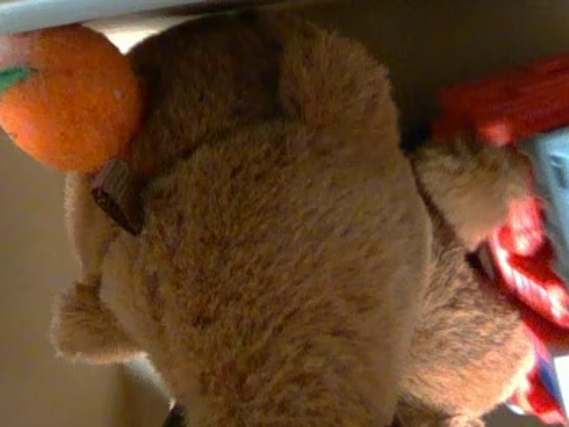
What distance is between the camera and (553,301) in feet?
0.320

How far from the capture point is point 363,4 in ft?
0.461

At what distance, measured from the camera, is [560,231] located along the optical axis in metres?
0.085

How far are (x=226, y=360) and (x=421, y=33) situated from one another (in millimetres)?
108

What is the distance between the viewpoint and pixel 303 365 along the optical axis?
0.077 meters

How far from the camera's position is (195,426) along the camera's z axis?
2.68 inches

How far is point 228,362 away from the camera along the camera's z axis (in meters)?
0.077

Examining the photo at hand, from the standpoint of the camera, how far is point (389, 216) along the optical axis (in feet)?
0.294

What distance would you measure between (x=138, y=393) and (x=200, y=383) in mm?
127

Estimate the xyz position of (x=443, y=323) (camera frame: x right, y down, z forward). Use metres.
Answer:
(0.032, 0.022, 0.107)

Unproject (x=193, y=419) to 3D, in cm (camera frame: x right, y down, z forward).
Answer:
(-1.2, 2.7, 7.2)

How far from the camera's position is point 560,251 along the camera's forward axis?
0.088 metres

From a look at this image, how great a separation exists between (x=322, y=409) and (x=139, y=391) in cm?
13.8

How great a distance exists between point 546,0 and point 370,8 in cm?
4.8

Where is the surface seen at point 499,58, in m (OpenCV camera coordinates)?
(0.060, -0.043, 0.146)

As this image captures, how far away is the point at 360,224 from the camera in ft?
0.289
